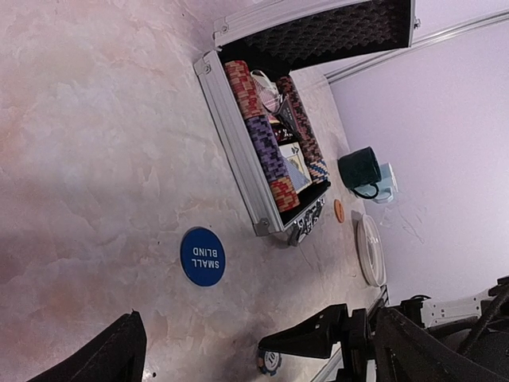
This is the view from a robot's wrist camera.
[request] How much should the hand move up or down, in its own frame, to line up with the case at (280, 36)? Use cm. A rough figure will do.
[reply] 12 cm up
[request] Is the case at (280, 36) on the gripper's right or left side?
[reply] right
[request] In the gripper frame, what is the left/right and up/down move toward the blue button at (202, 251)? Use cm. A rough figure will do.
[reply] 4 cm left; 6 cm down
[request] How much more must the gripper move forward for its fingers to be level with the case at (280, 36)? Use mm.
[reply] approx. 300 mm
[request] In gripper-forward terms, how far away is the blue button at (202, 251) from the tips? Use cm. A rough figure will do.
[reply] approx. 12 cm
